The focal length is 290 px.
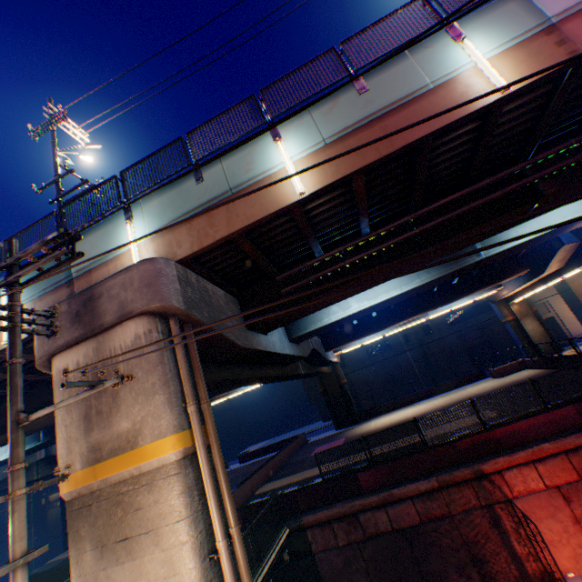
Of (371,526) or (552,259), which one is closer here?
(371,526)

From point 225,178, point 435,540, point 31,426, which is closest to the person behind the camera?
point 225,178

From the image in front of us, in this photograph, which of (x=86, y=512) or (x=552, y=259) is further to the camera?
(x=552, y=259)

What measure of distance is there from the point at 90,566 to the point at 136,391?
11.2 ft

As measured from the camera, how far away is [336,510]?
12.6 metres

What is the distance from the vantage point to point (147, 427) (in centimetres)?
617

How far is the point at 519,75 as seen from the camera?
655 centimetres

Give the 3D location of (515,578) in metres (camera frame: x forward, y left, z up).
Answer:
(10.62, -8.18, -10.51)

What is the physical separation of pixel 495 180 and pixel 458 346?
3880 cm

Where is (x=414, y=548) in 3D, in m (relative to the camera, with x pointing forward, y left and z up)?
(11.65, -4.93, -10.32)

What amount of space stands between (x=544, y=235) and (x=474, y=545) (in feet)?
45.0

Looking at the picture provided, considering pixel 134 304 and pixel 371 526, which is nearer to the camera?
pixel 134 304

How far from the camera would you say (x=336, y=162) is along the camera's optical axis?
7.34 meters

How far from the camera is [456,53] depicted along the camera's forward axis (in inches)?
279

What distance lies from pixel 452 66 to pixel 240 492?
2299 cm

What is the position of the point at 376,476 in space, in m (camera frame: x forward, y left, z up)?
(12.77, -3.77, -8.12)

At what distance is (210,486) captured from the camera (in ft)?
19.7

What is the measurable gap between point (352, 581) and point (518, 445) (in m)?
8.78

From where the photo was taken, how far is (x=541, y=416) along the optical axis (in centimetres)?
1167

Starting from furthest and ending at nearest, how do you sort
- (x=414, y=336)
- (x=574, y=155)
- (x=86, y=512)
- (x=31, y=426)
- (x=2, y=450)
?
(x=414, y=336), (x=2, y=450), (x=31, y=426), (x=574, y=155), (x=86, y=512)

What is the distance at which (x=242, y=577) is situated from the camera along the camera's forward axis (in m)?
5.90

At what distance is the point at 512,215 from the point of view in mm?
9539

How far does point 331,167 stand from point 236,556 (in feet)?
29.4
